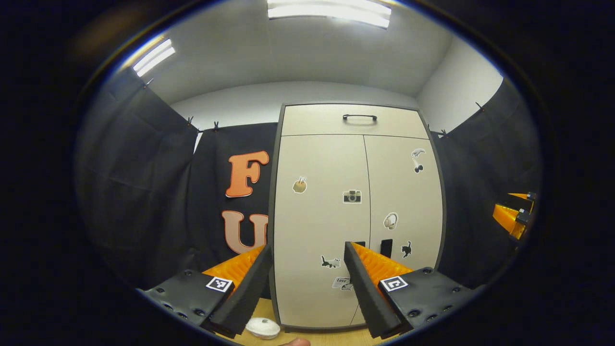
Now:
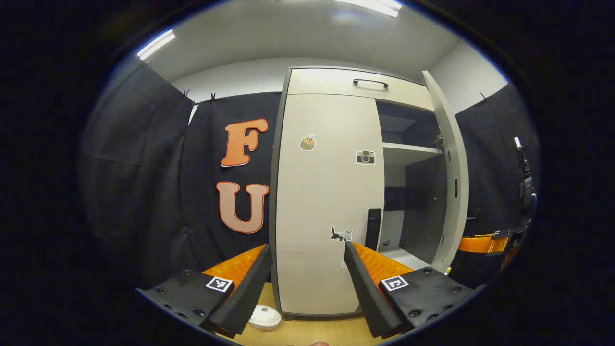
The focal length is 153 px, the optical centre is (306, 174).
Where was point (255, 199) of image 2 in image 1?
[258, 227]
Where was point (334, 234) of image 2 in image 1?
[324, 262]
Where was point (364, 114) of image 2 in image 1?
[352, 152]
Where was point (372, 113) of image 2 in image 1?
[360, 150]
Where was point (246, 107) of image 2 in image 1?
[248, 138]
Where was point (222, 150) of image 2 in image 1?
[226, 180]
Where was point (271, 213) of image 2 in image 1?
[270, 243]
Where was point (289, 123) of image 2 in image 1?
[284, 166]
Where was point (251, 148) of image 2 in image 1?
[253, 180]
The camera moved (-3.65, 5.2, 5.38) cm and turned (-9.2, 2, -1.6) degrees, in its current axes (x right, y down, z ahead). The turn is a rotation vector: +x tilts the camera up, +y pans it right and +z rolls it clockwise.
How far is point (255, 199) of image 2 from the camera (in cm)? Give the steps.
In image 1: (258, 227)
Lens distortion: too large to triangulate
Depth by eye ≈ 78.5 cm
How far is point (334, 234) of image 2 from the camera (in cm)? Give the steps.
In image 1: (324, 262)
Lens distortion: too large to triangulate
Depth by eye ≈ 33.3 cm
